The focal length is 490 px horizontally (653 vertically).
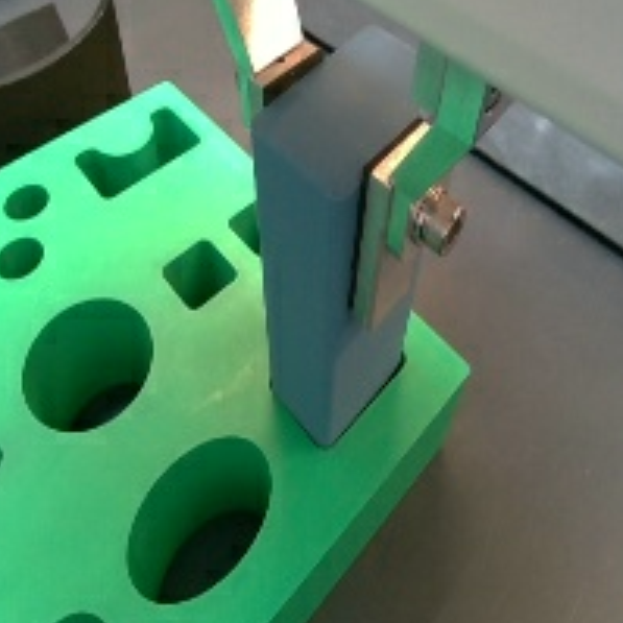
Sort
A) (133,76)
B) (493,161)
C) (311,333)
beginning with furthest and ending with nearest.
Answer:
(133,76) → (493,161) → (311,333)

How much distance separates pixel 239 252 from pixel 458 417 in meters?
0.129

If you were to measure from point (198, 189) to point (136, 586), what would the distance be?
15.3cm

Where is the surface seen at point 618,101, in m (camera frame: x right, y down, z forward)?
(0.038, -0.019, 0.062)

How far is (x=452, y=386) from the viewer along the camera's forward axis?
205 millimetres

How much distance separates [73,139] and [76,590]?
195 millimetres

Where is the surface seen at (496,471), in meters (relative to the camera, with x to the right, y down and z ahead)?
(0.091, 0.059, 0.241)

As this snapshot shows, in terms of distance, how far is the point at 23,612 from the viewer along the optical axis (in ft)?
0.493

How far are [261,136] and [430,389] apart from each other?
11.6 centimetres

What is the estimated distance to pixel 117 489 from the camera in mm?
173

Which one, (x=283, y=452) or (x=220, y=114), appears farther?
(x=220, y=114)

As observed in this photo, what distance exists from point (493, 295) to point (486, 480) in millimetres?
96

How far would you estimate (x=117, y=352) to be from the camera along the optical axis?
0.239 m

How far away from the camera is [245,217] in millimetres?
258

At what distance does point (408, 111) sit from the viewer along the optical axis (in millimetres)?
126

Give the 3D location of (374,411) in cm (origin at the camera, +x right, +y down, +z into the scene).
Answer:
(2.5, 3.0, 19.6)

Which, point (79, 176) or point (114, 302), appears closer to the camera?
point (114, 302)

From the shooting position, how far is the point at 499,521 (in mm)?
228

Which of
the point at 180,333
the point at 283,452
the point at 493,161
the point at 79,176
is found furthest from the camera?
the point at 493,161

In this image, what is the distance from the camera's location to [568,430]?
255mm

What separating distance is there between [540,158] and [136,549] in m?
0.316

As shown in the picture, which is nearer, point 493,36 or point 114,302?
point 493,36

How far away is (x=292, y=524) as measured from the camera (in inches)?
6.73
